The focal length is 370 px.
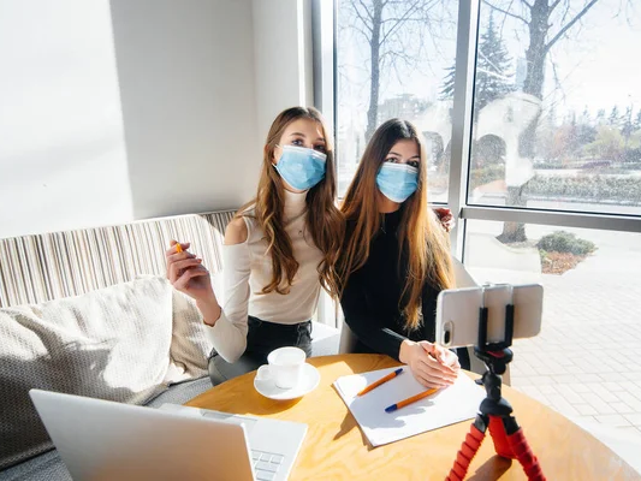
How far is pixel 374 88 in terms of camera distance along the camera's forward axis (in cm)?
221

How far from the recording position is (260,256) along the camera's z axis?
127 cm

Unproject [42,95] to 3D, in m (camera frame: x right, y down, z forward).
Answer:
(-1.10, -0.58, 1.53)

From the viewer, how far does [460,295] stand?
1.69ft

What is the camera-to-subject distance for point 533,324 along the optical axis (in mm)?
532

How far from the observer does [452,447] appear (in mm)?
664

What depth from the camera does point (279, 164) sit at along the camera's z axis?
1.24m

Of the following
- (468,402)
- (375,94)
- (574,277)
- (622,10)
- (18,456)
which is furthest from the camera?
(375,94)

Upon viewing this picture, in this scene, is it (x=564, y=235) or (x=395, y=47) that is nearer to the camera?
(x=564, y=235)

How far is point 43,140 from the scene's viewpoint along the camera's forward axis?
1.54m

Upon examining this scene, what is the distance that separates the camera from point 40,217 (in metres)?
1.57

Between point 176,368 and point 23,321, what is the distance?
0.54m

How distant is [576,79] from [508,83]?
283 millimetres

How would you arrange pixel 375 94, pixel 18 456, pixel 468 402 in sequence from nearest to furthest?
pixel 468 402 → pixel 18 456 → pixel 375 94

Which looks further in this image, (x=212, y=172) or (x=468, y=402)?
(x=212, y=172)

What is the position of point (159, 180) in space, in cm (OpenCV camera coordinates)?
(-81, -30, 192)

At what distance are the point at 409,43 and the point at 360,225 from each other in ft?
4.50

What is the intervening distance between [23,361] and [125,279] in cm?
52

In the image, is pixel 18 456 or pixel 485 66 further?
pixel 485 66

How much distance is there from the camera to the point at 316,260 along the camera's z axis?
133 cm

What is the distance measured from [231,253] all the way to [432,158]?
132cm

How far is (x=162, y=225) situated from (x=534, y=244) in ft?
6.03

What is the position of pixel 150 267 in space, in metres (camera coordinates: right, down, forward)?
(-0.76, 0.12, 1.70)
